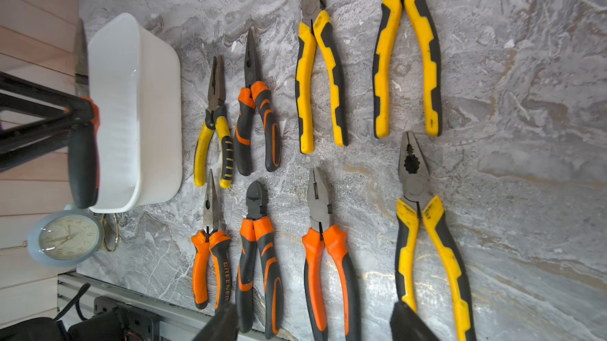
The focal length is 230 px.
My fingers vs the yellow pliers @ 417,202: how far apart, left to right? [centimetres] Right 8.0 cm
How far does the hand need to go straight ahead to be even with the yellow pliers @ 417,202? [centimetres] 10.0 cm
